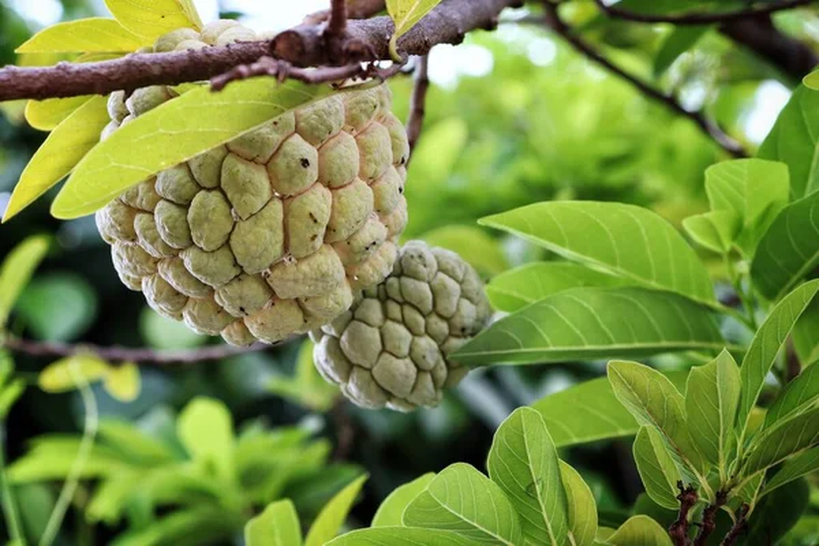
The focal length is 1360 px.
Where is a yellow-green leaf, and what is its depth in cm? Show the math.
Pixel: (175, 138)
Endpoints: (52, 206), (328, 86)
Size in pixels = √((328 - 52)² + (206 - 86)²) = 301 px
Actual size ≈ 7.8 cm
Depth = focal length · actual size / size in pixels = 1360 · 7.8 / 301 = 35.2 cm
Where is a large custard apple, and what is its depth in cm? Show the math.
Pixel: (264, 214)
Endpoints: (116, 264), (406, 160)
Size in pixels = √((406 - 116)² + (264 - 160)²) = 308 px
Actual size ≈ 8.9 cm
Depth = focal length · actual size / size in pixels = 1360 · 8.9 / 308 = 39.3 cm
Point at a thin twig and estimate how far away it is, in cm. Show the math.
Pixel: (418, 101)
Endpoints: (410, 157), (425, 55)
Size in pixels = √((425 - 410)² + (157 - 55)²) = 103 px
Actual size ≈ 3.7 cm
Depth = focal length · actual size / size in pixels = 1360 · 3.7 / 103 = 48.9 cm
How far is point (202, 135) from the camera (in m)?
0.353
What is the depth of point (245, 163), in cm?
37.9
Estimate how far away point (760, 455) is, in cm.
37.9
